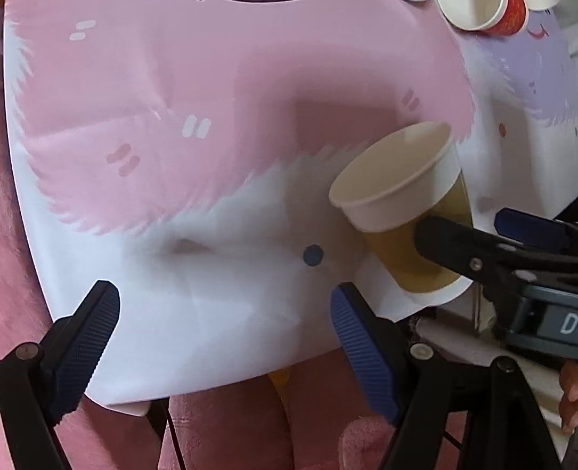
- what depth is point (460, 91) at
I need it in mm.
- 246 mm
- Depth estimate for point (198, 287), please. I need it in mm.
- 189 mm
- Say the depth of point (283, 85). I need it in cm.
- 19.1 cm
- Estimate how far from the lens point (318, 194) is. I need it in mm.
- 208 mm
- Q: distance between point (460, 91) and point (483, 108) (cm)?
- 3.7 cm
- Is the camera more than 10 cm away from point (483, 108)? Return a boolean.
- true
